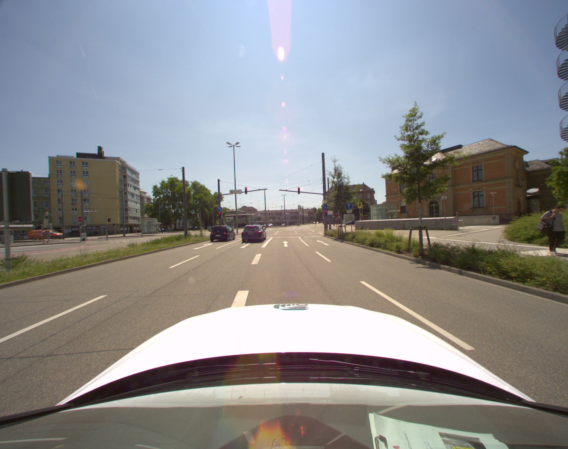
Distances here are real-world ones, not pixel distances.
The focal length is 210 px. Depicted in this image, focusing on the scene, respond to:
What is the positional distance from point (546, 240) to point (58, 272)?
1667cm

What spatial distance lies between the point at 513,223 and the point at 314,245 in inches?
419

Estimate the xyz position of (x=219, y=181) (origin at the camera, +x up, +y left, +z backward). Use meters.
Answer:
(5.26, 8.68, -26.90)

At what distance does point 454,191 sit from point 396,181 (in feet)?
117

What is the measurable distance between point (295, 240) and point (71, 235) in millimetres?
75005

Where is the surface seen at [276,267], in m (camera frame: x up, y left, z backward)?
(-1.55, 0.40, -7.58)

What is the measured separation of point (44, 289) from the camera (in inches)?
206

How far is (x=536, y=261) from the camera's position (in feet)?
15.9

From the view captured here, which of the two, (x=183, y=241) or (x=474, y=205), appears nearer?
(x=183, y=241)

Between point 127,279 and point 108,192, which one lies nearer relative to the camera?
point 127,279

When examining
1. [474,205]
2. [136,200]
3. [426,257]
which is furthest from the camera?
[136,200]

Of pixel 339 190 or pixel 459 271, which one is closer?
pixel 459 271

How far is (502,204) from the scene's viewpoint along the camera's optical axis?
3155 cm

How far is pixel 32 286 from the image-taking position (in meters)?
5.43

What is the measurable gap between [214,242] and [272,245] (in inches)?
265

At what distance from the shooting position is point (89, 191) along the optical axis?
63.3 metres

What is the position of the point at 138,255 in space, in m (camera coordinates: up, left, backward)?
(-1.61, 7.42, -10.56)

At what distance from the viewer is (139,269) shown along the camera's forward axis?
7.42 metres

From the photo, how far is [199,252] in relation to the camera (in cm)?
1186

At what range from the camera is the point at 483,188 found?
109 feet

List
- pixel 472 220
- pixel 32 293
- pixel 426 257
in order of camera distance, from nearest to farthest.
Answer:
pixel 32 293
pixel 426 257
pixel 472 220

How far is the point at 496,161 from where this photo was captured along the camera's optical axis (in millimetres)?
31983

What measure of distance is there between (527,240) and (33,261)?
2148 centimetres
